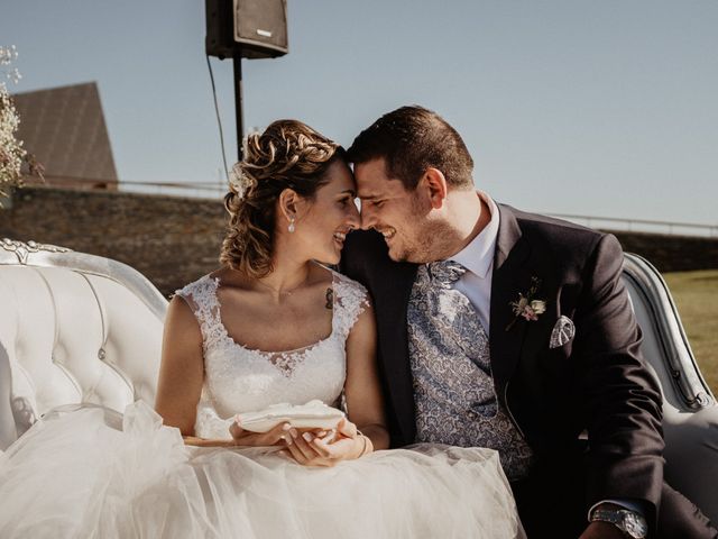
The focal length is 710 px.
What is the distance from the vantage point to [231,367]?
2477 millimetres

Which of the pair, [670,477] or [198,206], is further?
[198,206]

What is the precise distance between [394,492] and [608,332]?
0.84 m

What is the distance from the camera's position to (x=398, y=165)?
2473 mm

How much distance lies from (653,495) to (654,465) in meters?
0.09

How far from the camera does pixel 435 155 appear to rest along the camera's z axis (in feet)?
8.25

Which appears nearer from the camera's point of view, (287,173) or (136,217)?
(287,173)

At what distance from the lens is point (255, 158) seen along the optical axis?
2566mm

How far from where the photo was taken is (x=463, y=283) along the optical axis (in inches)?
97.5

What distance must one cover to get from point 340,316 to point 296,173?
0.54 metres

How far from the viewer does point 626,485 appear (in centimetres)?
194

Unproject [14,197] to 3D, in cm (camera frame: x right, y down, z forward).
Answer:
(-948, -199, 1952)

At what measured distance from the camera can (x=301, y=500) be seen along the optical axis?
1836 mm

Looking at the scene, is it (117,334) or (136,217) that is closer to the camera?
(117,334)

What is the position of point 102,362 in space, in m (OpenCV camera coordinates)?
(-1.04, 0.38, 2.89)

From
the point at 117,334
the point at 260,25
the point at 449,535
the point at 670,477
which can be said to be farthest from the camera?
the point at 260,25

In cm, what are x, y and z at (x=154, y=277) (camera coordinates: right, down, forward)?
(-593, 24, 2056)

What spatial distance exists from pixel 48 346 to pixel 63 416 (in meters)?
0.69

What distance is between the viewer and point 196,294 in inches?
101

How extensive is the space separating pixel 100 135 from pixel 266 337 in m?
30.1

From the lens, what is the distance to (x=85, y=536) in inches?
66.4

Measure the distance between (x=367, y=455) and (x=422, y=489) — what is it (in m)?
0.23

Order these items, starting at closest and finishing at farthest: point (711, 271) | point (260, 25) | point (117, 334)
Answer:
point (117, 334) → point (260, 25) → point (711, 271)
